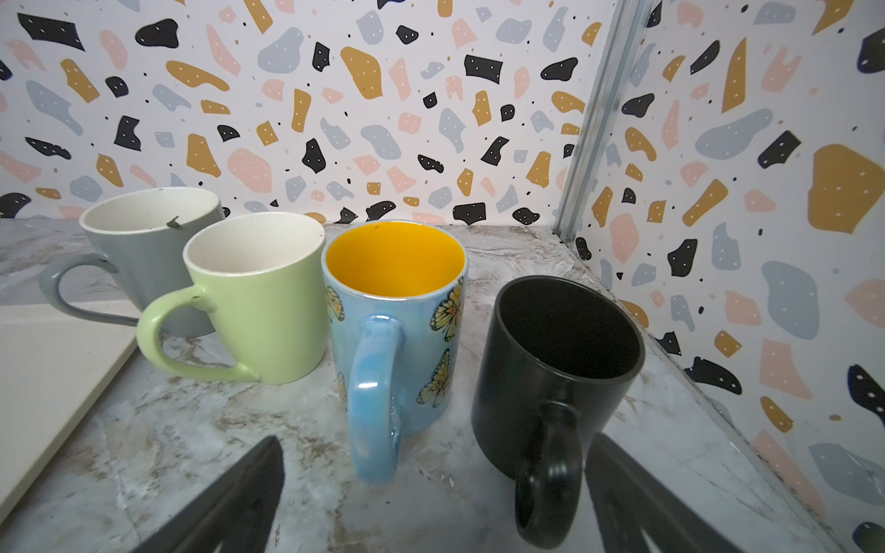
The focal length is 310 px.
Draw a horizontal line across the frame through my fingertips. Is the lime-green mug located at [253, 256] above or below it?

Above

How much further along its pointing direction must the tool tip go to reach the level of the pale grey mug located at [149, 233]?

About 129 mm

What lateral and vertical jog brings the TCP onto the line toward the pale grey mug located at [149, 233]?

Left 190 mm / up 20 mm

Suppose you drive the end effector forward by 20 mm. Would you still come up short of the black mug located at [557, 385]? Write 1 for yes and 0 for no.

1

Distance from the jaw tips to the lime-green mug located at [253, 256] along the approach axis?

About 146 mm

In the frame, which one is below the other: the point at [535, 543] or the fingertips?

The point at [535, 543]

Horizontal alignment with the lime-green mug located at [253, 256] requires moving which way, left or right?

Left

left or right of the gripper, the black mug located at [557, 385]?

Right

